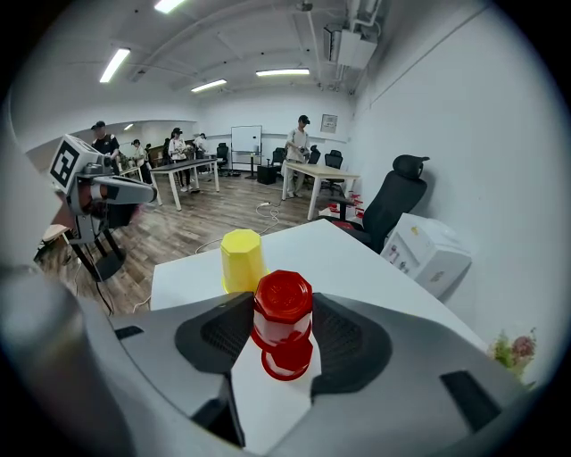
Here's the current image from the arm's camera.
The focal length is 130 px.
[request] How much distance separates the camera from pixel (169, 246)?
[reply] Judging by eye, pixel (169, 246) is 134.0 centimeters from the camera.
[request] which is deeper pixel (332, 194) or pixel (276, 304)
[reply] Of the two, pixel (332, 194) and pixel (276, 304), the farther is pixel (332, 194).
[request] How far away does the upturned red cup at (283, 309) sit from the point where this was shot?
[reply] The distance between the camera and the upturned red cup at (283, 309) comes out to 9.0 centimeters.
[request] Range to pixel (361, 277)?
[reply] Seen from the camera, pixel (361, 277) lies at a depth of 30.8 centimeters.
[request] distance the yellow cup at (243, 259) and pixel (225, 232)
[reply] A straight line from the yellow cup at (243, 259) to pixel (225, 232) would be 173.3 centimeters long.
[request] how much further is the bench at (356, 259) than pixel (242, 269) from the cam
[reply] How much farther the bench at (356, 259) is than pixel (242, 269) from the camera: 22.3 centimeters.
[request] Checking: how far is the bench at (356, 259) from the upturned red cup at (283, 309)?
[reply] Straight-line distance, the bench at (356, 259) to the upturned red cup at (283, 309): 34.9 centimeters.
